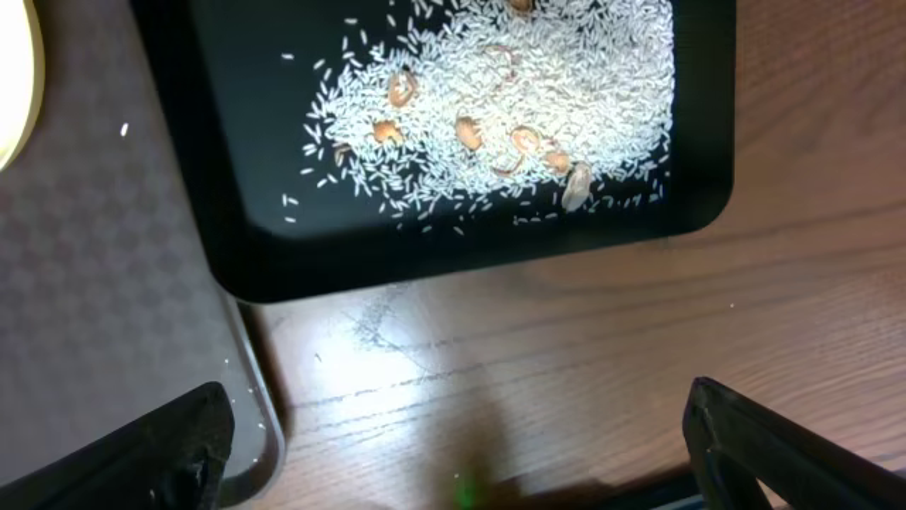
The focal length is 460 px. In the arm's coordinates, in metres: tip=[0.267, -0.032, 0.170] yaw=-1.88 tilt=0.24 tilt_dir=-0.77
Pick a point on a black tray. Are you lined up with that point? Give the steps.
Black tray: pixel (237, 92)
Spot straight below the gripper: (417, 246)
Offset right in the picture ≈ -0.095 m
Offset up in the picture ≈ 0.084 m
Picture right, in the arm's axes = (cos(yaw), sin(yaw)) = (cos(-1.88), sin(-1.88)) = (-0.304, -0.953)
Picture up, in the arm's axes = (-sin(yaw), cos(yaw)) = (0.953, -0.304)
Move = offset right × picture right + offset up × picture up = -0.095 × (-0.304, -0.953) + 0.084 × (0.953, -0.304) = (0.109, 0.065) m
Target = tip + move = (0.267, -0.032) + (0.109, 0.065) = (0.376, 0.033) m
Distance to move = √(0.109² + 0.065²) = 0.127 m
Lined up (within 0.02 m)? 0.127 ≥ 0.02, so no
